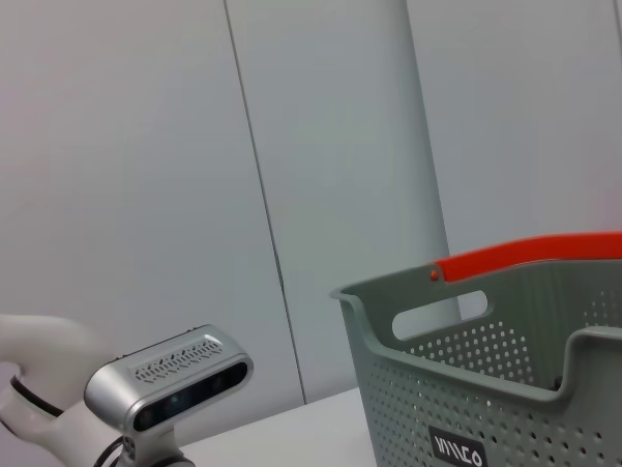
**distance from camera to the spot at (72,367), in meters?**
about 0.453 m

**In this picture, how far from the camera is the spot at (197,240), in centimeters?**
about 81.9 cm

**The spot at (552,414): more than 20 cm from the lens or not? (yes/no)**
yes

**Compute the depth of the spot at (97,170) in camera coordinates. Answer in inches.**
about 30.3 in

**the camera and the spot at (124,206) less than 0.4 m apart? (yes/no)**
no

